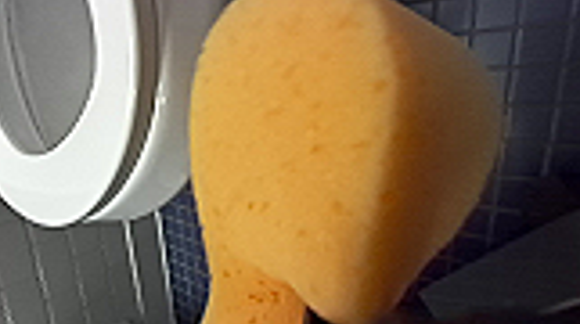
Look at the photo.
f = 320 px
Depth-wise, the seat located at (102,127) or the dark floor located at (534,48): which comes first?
seat
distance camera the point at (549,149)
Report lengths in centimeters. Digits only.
43.1
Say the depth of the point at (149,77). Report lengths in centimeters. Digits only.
18.7
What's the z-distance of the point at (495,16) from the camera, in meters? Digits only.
0.434
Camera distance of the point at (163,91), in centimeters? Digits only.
19.3
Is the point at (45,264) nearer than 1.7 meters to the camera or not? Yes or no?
Yes.
